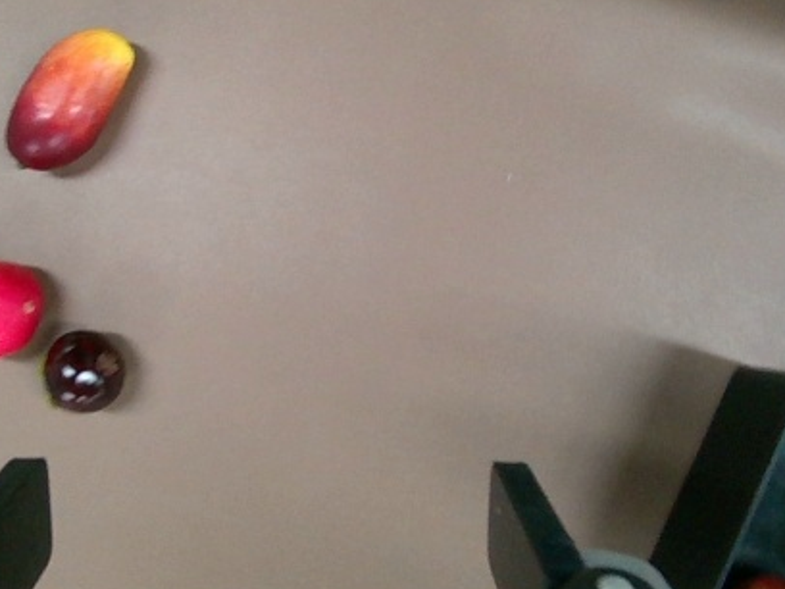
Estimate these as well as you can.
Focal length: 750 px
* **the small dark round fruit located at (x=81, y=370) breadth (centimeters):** 5.7
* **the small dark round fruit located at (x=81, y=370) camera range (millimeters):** 535
